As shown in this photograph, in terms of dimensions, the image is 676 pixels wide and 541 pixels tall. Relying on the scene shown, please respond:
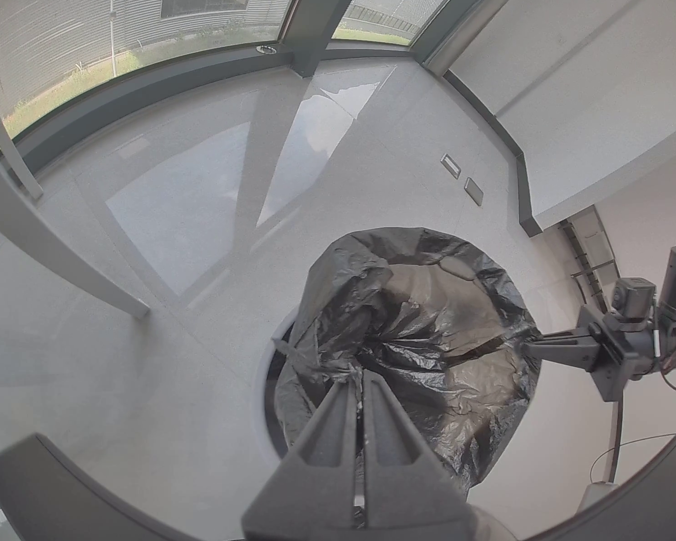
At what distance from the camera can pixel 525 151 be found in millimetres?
1674

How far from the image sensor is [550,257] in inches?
52.50

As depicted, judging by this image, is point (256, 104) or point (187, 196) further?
point (256, 104)

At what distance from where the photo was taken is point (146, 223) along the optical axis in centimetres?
37.0

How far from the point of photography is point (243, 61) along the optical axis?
1.747 feet

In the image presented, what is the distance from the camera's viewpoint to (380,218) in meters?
0.64

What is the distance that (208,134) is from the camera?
47.9 centimetres

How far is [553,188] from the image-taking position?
106.4 centimetres

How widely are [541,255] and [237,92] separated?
1.85 metres

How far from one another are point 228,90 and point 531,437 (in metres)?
1.65

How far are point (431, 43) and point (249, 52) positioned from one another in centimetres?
177.3

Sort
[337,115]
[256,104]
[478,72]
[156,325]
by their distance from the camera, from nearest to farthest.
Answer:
[156,325]
[256,104]
[337,115]
[478,72]

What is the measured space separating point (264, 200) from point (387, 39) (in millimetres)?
1621

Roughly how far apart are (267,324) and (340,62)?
3.955 ft

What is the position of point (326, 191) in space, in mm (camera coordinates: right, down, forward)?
(-32, -202, 582)

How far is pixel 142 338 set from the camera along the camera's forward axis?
0.32 metres

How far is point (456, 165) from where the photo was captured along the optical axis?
3.285 ft

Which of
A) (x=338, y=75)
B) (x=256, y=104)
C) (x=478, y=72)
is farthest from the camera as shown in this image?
(x=478, y=72)

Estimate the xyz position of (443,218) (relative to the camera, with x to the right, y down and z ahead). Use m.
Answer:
(0.382, -0.184, 0.786)

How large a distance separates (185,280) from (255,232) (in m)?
0.16

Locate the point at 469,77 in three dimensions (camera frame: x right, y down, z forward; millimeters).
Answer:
(1186, -1743, 1531)

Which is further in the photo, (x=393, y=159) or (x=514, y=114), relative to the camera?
(x=514, y=114)

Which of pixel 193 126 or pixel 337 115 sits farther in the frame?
pixel 337 115
